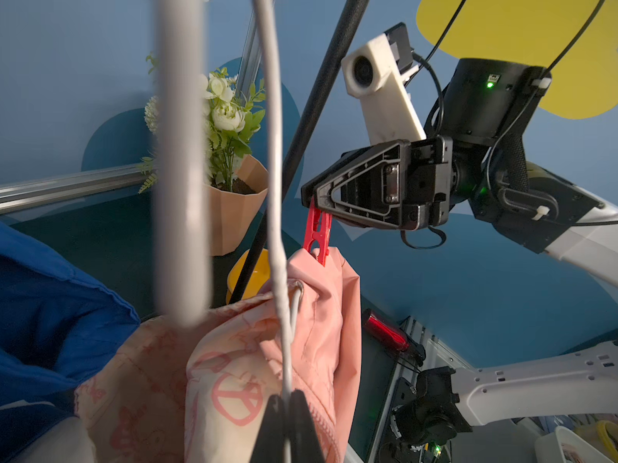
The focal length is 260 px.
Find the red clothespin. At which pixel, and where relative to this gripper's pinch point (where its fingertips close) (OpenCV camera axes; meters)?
(316, 233), offset (0.014, -0.054, 0.123)

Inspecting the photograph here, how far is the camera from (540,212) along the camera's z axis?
25.2 cm

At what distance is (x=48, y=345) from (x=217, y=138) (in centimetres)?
30.3

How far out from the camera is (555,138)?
1.764 feet

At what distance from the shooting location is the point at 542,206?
0.253m

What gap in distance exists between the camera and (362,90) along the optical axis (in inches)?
9.00

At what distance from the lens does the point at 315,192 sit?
200 millimetres

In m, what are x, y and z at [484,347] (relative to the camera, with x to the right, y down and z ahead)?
(0.450, 0.283, 0.705)

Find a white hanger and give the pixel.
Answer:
(274, 160)

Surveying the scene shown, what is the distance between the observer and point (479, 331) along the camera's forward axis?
696 mm

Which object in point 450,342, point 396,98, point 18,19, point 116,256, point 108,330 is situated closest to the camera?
point 108,330

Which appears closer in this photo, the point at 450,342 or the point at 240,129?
the point at 240,129

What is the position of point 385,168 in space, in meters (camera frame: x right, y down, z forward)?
(0.059, -0.046, 0.216)

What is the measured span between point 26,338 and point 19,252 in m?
0.083

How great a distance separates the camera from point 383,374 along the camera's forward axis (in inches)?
22.60

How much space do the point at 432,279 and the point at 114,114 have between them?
797 millimetres

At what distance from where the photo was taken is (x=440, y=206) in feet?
0.738

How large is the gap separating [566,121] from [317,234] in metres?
0.576

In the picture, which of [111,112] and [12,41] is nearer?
[12,41]
